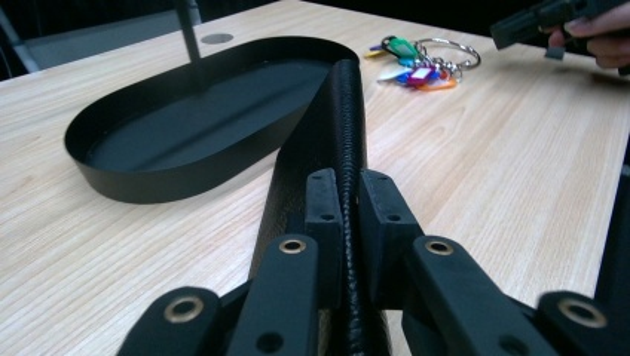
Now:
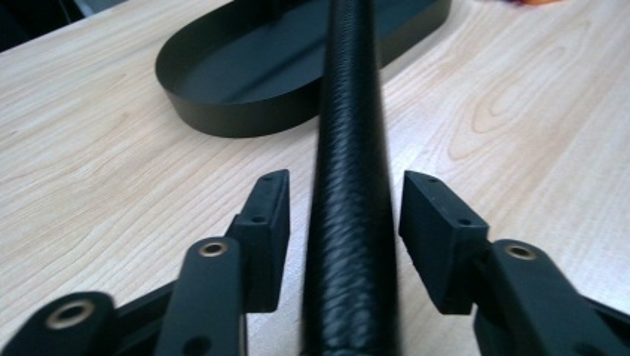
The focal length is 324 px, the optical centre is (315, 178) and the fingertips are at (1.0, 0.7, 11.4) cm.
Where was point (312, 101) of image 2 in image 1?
[222, 170]
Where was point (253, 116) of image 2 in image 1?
[160, 183]
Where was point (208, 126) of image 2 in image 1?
[114, 192]
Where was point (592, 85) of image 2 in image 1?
[461, 160]
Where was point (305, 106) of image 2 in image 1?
[214, 174]
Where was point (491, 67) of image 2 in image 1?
[384, 142]
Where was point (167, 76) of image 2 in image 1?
[76, 144]
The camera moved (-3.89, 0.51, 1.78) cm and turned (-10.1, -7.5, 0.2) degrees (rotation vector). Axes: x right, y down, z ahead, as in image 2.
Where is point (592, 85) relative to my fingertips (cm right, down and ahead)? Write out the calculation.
Match in image 1: (461, 160)
Lens distortion: small
Without the rotation = (461, 160) rotated by (10.1, 7.5, -0.2) degrees = (520, 97)
Shift in x = 520 - 592 = -72 px
Pixels from centre = 520 - 315 = 205 px
Depth = (focal length · move right - pixels from centre · move ahead) / shift = (324 · (-3.89) - 205 · 1.78) / (-72) = (-1260.36 - 364.9) / (-72) = -1625.26 / (-72) = 22.6 cm
Right of the camera ≈ 19.6 cm
Down from the camera ≈ -6.6 cm
Offset = (right, down, depth) - fingertips = (19.6, -6.6, 22.6) - (1.0, 0.7, 11.4) = (18.6, -7.3, 11.2) cm
Is that point where the fingertips would close? no
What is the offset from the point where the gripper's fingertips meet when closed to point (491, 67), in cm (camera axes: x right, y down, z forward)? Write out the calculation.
Match in image 1: (384, 142)
Lens distortion: small
Without the rotation = (384, 142) rotated by (10.1, 7.5, -0.2) degrees = (433, 79)
Shift in x = 433 - 491 = -58 px
Pixels from centre = 433 - 315 = 118 px
Depth = (focal length · move right - pixels from centre · move ahead) / shift = (324 · (-3.89) - 118 · 1.78) / (-58) = (-1260.36 - 210.04) / (-58) = -1470.4 / (-58) = 25.4 cm
Right of the camera ≈ 14.0 cm
Down from the camera ≈ -8.8 cm
Offset = (right, down, depth) - fingertips = (14.0, -8.8, 25.4) - (1.0, 0.7, 11.4) = (13.0, -9.5, 14.0) cm
Is that point where the fingertips would close? no
